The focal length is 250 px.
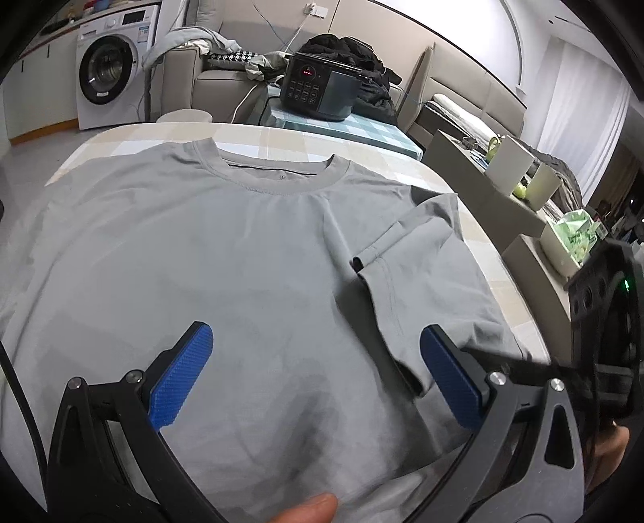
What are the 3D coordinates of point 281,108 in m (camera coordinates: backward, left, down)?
(-0.848, 0.128, -0.572)

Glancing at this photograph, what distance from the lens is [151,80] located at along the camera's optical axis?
1107 mm

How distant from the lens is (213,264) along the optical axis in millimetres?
194

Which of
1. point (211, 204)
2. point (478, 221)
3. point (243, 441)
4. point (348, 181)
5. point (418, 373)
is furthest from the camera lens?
point (478, 221)

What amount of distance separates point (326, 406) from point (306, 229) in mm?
168

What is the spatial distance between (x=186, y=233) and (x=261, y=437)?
7.03 inches

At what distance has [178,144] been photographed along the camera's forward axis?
0.295 metres

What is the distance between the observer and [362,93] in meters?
1.032

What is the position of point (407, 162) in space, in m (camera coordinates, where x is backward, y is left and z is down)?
(-0.503, -0.209, -0.206)

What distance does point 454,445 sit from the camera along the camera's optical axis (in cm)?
13.0

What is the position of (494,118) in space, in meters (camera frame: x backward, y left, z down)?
(-2.329, -2.461, -1.851)

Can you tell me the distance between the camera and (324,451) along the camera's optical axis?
122 mm

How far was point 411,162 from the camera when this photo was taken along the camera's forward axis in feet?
1.679

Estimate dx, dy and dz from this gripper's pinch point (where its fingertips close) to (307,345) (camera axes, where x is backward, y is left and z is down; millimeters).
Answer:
(-43, 5, 32)

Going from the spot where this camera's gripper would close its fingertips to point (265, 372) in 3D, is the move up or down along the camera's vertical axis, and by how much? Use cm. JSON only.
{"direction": "down", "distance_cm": 4.5}

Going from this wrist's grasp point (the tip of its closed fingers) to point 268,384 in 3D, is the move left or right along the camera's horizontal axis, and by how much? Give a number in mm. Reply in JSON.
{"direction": "left", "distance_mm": 30}

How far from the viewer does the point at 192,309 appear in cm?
16.2

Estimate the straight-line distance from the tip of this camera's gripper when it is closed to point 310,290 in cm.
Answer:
7.7

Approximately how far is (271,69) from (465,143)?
43.84 inches

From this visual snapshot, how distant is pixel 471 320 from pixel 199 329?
0.258 meters

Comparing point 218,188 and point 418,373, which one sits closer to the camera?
point 418,373

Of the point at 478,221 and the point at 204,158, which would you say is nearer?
the point at 204,158

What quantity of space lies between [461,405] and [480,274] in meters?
0.290

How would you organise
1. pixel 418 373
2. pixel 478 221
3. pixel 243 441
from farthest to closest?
pixel 478 221 → pixel 418 373 → pixel 243 441

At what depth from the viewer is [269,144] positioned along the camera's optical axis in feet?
1.225

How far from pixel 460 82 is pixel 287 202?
3084mm

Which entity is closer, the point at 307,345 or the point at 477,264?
the point at 307,345
